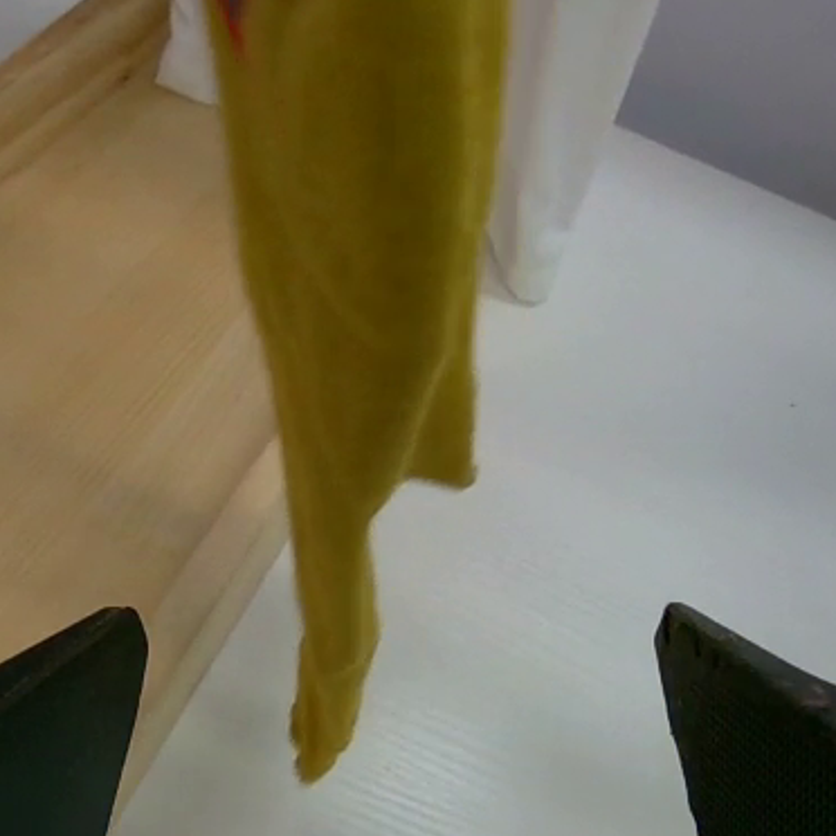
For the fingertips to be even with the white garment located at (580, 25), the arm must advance 0.30 m.
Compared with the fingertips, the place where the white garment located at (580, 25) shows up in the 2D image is higher.
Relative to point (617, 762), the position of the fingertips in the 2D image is higher.
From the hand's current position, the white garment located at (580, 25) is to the right.
